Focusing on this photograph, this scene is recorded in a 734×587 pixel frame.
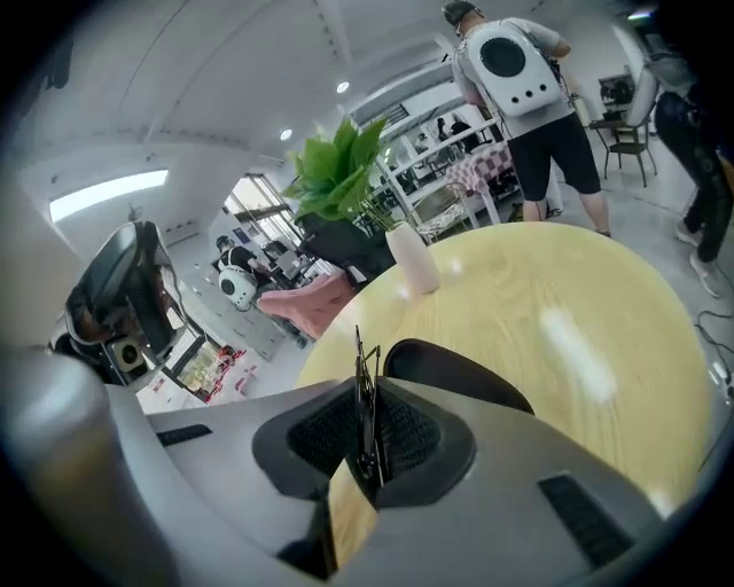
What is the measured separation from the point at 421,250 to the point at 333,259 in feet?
3.512

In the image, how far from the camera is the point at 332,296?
4.539ft

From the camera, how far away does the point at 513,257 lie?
225mm

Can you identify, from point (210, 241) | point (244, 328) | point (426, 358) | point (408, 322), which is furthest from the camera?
point (210, 241)

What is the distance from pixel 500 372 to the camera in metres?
0.136

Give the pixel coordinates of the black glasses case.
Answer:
[465,368]

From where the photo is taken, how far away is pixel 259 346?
2402mm

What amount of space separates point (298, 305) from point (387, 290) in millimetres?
1029

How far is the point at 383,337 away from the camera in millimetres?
283

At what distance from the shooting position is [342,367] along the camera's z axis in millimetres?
288

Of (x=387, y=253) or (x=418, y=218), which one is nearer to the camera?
(x=387, y=253)

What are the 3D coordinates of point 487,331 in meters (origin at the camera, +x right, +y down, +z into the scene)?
(0.140, 0.046, 0.176)

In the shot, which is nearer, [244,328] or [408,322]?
[408,322]

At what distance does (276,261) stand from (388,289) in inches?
155.51

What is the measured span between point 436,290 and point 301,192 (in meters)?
0.255

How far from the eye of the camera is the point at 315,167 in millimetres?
179

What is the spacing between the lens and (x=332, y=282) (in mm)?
1370

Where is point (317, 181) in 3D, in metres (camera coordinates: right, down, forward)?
(-0.061, -0.135, 0.187)
